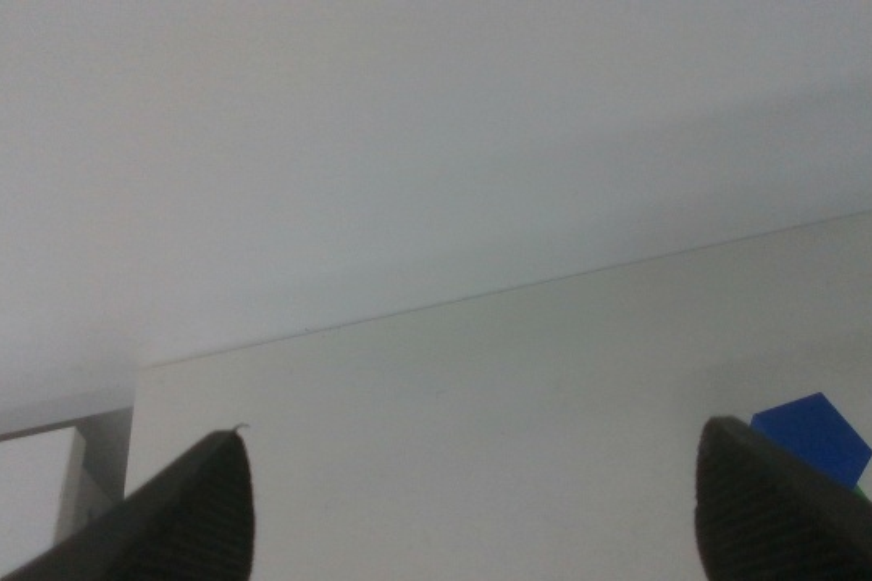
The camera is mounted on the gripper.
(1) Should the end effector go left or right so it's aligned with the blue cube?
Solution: right
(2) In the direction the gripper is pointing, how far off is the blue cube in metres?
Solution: 0.282
